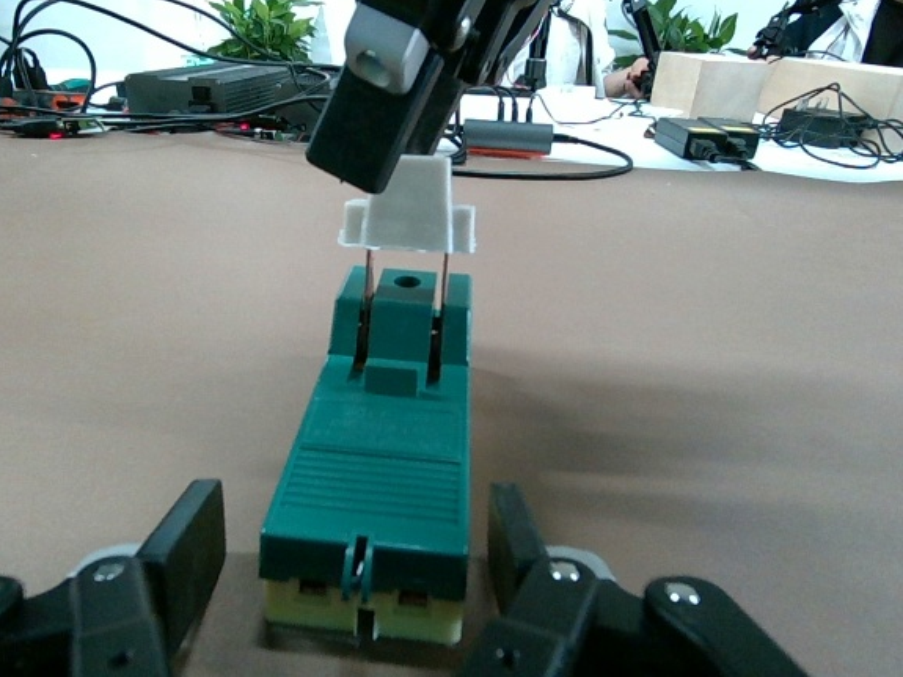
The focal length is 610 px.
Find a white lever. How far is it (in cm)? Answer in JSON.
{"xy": [410, 222], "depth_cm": 17.9}
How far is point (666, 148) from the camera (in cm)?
72.6
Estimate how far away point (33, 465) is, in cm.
18.2
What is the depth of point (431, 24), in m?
0.151
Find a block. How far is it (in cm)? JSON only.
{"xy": [377, 457], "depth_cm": 14.6}
